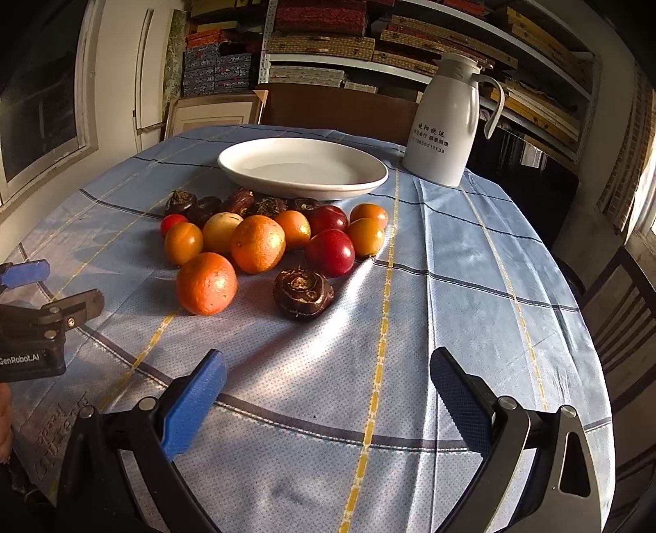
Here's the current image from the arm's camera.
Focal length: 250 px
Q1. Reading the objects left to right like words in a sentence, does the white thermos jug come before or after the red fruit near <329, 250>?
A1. After.

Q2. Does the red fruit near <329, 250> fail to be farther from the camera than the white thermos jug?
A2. Yes.

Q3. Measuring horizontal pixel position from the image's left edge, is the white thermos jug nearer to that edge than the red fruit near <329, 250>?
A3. No.

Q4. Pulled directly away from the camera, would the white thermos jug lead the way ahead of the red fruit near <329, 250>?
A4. Yes.

